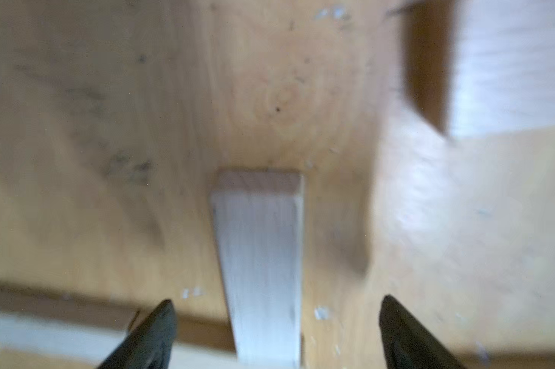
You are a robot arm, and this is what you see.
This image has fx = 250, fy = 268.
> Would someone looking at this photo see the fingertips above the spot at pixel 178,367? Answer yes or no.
Yes.
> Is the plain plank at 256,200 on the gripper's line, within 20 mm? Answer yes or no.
No.
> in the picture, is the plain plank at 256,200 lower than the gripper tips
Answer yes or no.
No.
